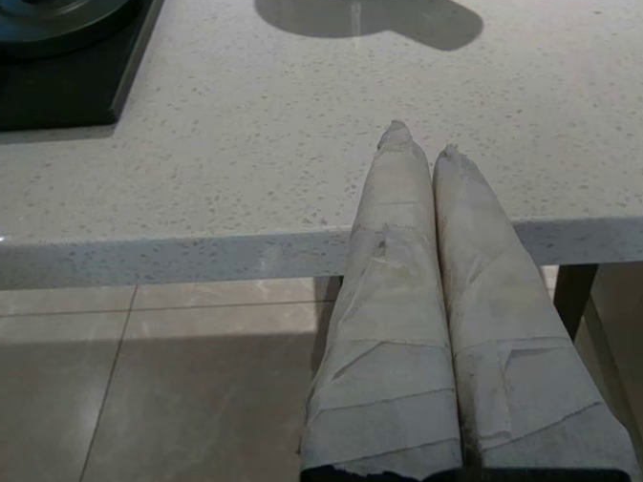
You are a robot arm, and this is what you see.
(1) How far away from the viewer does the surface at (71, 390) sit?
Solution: roughly 123.3 cm
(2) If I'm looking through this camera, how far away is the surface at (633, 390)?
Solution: roughly 104.7 cm
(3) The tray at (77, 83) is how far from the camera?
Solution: roughly 43.3 cm
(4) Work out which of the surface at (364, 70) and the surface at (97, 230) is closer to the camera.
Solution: the surface at (97, 230)
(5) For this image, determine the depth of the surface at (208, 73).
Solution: roughly 43.4 cm
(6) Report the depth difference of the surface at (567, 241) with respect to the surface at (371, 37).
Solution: roughly -13.9 cm
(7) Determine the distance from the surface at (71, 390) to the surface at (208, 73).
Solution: roughly 97.7 cm
